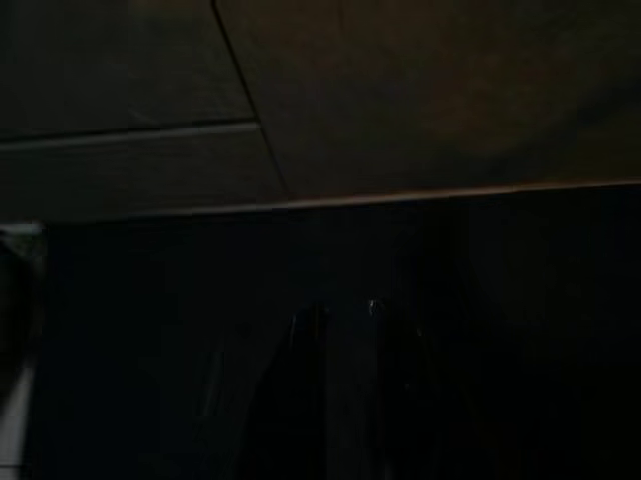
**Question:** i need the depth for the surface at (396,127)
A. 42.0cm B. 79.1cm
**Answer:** A

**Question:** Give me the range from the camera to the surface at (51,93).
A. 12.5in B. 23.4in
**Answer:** A

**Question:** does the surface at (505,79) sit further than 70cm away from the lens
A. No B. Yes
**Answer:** A

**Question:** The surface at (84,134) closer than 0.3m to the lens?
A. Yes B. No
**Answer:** B

